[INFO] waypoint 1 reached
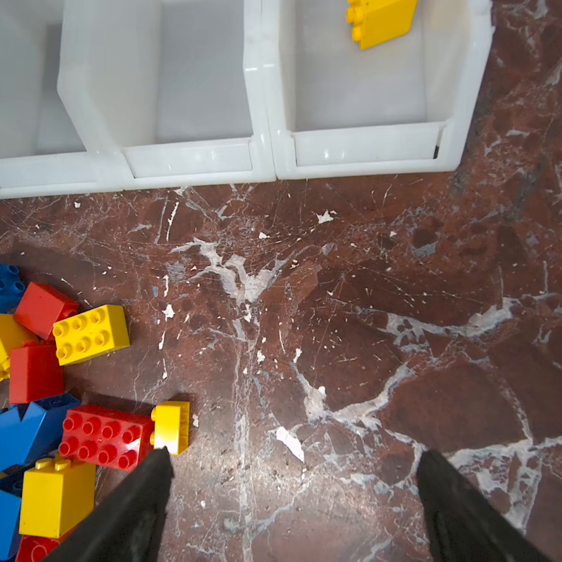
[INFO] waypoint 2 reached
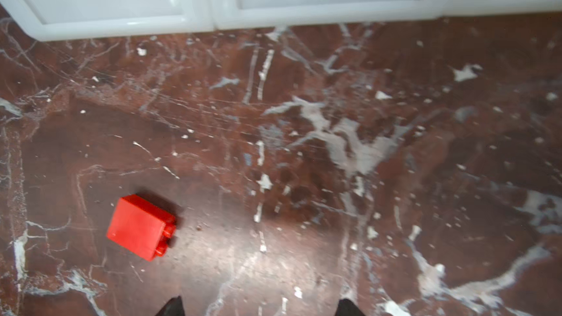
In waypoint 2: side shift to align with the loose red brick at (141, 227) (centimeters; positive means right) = -8.2
